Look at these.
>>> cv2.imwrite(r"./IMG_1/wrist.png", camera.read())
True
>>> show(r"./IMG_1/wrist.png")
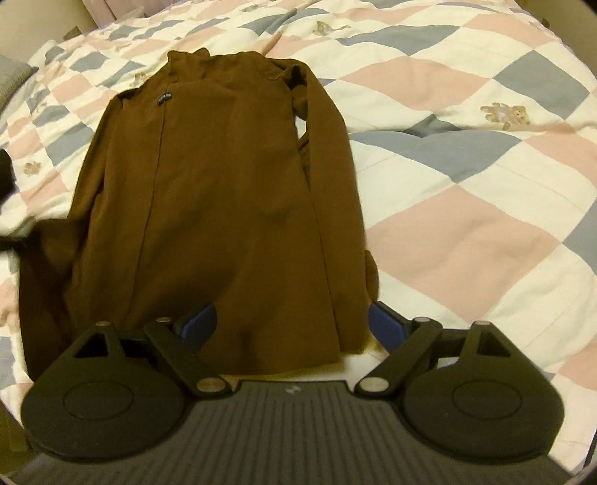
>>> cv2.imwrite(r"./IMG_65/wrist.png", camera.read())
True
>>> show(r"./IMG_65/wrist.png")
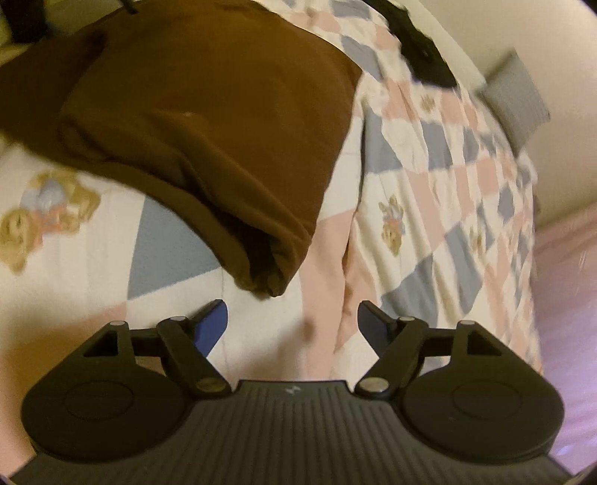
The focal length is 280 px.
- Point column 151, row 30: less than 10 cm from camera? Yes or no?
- No
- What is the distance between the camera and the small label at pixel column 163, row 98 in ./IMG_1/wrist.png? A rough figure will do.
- Approximately 37 cm
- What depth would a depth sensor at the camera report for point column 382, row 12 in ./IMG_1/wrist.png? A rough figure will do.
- Approximately 40 cm
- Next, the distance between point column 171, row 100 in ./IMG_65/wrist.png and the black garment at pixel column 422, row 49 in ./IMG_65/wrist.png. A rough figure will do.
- Approximately 69 cm
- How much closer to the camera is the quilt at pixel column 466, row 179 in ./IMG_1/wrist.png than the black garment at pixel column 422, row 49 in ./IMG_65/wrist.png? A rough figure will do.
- 31 cm
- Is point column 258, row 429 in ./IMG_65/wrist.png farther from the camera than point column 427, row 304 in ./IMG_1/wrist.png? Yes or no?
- No
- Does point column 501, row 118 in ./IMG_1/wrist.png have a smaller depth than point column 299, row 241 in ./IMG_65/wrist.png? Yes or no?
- No
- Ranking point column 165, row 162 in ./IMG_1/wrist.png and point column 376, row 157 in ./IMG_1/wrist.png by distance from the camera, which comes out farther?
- Point column 165, row 162 in ./IMG_1/wrist.png
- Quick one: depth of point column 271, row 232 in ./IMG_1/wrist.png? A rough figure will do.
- Approximately 24 cm
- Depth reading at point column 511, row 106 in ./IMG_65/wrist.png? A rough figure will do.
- Approximately 92 cm
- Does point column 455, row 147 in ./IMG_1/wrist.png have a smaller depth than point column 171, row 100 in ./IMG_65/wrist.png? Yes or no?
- No
